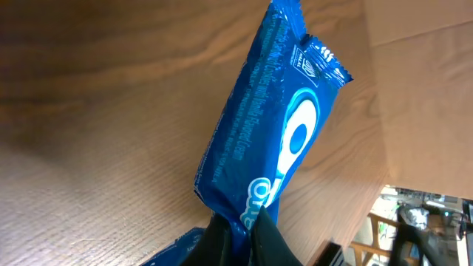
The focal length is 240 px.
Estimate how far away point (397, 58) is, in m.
0.61
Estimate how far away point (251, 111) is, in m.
0.08
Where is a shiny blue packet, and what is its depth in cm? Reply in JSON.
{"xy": [293, 77], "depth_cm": 8.5}
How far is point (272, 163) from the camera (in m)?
0.08
